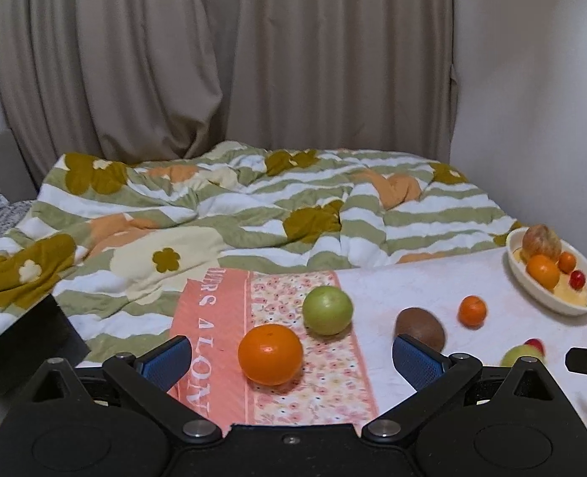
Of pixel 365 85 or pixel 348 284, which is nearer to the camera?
pixel 348 284

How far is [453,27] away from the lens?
111.2cm

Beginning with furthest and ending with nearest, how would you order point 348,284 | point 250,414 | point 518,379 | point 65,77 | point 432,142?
point 432,142
point 65,77
point 348,284
point 250,414
point 518,379

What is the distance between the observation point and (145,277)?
65.6cm

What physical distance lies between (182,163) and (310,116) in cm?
63.0

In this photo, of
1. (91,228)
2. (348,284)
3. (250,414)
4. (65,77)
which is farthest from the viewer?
(65,77)

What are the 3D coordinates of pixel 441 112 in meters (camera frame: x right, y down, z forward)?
(0.724, -0.633, 1.339)

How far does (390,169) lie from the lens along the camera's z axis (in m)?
1.174

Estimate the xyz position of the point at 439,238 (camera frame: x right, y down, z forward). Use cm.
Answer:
(39.2, -0.7, 78.2)

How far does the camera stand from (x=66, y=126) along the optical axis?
1099 mm

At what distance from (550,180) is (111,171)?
149.9 cm

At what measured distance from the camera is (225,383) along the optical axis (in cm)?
26.8

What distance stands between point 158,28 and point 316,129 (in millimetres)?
864

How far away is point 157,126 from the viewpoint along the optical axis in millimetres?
1209

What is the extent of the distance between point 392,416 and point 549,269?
17.00 inches

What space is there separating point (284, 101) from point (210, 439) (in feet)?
4.779

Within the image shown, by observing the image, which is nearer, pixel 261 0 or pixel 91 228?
pixel 91 228

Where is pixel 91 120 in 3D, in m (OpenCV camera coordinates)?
(-0.892, -0.548, 1.120)

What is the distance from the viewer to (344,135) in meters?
1.461

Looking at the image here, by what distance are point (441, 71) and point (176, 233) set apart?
1374mm

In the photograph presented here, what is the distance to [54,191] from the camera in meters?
0.812

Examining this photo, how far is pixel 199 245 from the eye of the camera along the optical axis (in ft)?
2.407

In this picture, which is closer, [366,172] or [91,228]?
[91,228]
